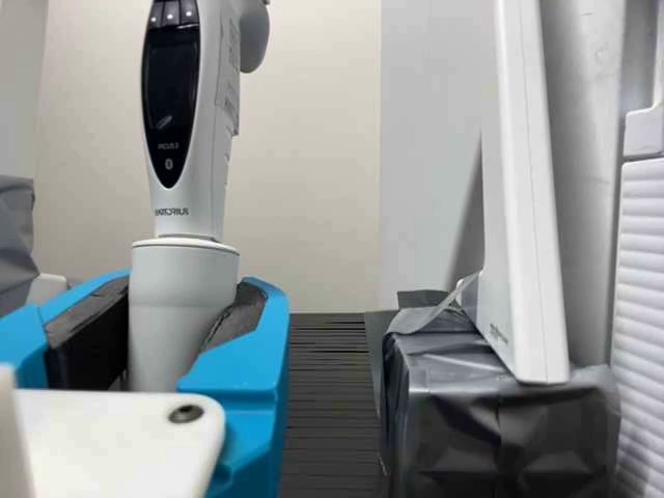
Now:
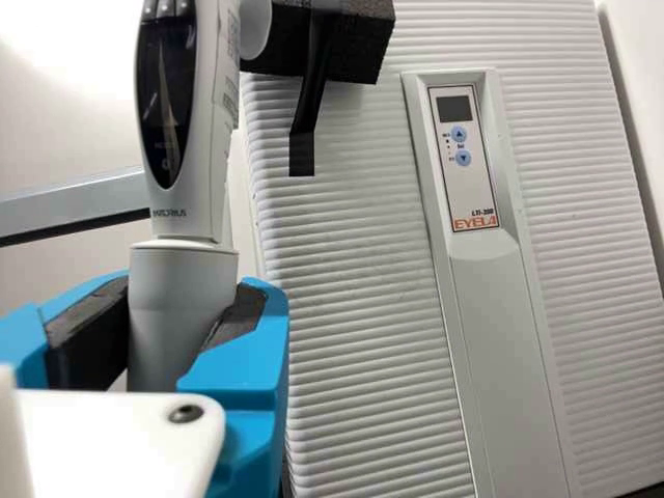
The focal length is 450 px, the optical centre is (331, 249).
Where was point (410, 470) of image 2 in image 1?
out of view
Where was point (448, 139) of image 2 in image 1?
out of view
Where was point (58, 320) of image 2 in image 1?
on the gripper
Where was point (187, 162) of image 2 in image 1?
moved
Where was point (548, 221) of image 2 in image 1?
out of view
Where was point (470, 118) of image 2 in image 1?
out of view
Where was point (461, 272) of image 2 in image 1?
out of view
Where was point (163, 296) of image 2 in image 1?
moved
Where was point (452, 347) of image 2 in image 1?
out of view
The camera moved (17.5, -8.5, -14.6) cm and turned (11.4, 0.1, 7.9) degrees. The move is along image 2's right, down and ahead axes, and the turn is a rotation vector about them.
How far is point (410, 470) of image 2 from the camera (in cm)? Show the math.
In image 1: out of view, so can't triangulate
Depth by eye ≈ 32.7 cm
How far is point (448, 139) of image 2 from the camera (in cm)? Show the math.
In image 1: out of view, so can't triangulate
Depth by eye ≈ 36.7 cm
